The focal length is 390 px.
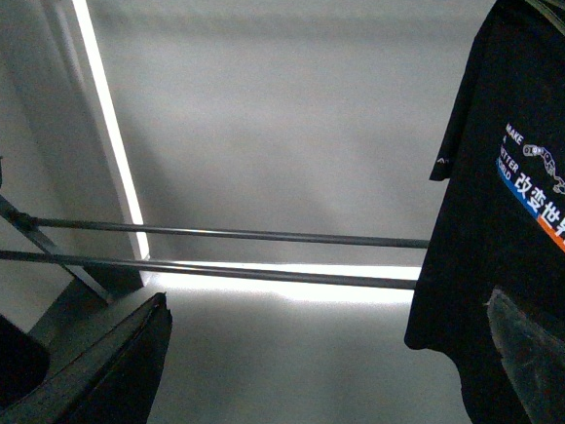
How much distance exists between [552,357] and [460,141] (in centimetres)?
66.7

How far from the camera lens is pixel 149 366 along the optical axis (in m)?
0.089

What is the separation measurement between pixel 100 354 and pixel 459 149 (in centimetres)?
69.7

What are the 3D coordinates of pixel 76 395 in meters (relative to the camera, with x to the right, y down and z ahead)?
(-0.036, 0.032, 0.067)

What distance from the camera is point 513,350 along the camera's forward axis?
8.7 cm

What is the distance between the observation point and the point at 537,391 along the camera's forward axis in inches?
3.19

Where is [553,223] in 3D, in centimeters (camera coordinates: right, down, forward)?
(35.9, 1.5, 50.3)

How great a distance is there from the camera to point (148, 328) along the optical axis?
0.290 ft

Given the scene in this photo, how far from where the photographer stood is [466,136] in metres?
0.646

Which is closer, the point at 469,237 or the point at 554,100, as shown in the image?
the point at 554,100

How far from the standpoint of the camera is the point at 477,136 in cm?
63.3

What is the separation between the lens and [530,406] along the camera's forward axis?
3.30 inches

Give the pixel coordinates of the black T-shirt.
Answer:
(531,100)

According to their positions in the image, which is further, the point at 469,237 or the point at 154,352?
the point at 469,237

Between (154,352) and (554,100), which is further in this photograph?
(554,100)

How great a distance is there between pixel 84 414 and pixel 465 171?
705 millimetres

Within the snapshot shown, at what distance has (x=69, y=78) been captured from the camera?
4.546ft

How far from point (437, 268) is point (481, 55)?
39.8 cm
